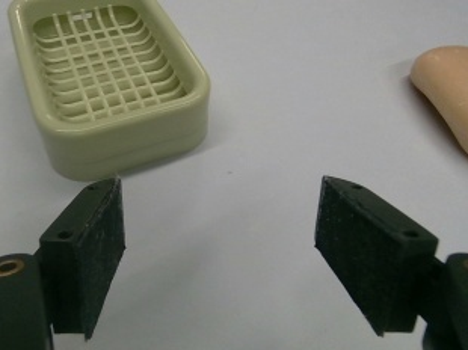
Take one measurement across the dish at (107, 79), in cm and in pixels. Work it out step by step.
True size ≈ 8.4 cm
Opposite edges: (28, 97), (191, 51)
Apparent size = √((191 - 28)² + (97 - 51)²) = 169 px
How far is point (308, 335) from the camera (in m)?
0.13
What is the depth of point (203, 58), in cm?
22.1
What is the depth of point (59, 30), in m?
0.20
